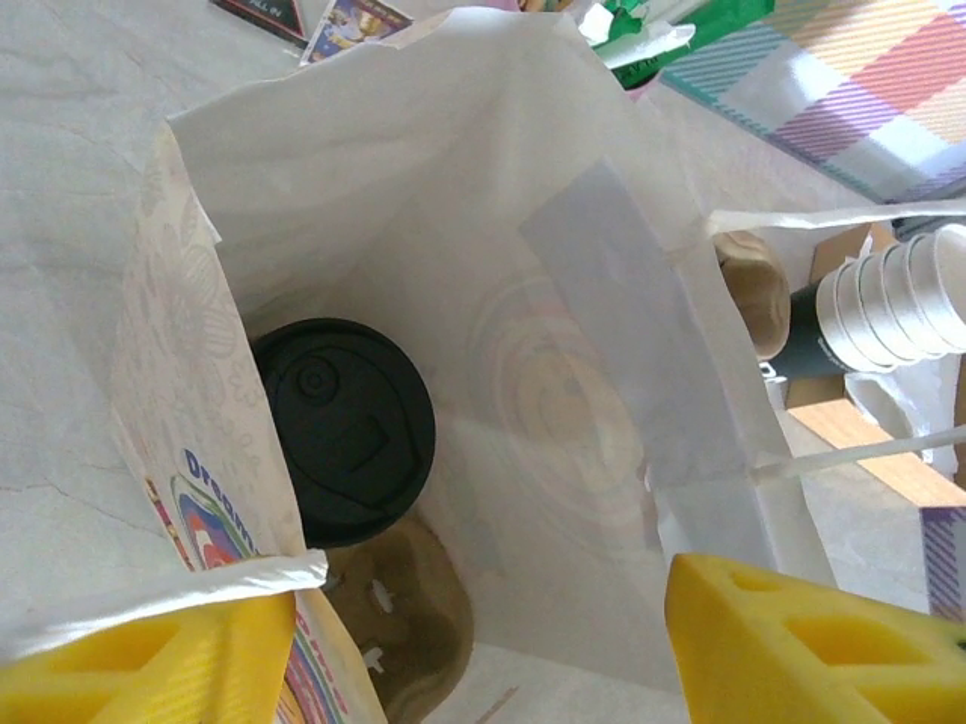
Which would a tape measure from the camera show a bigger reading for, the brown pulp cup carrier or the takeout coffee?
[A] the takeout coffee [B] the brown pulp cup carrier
[B] the brown pulp cup carrier
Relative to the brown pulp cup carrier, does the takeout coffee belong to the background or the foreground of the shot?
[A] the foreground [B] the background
[A] the foreground
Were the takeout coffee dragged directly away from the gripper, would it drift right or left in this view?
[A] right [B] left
[B] left
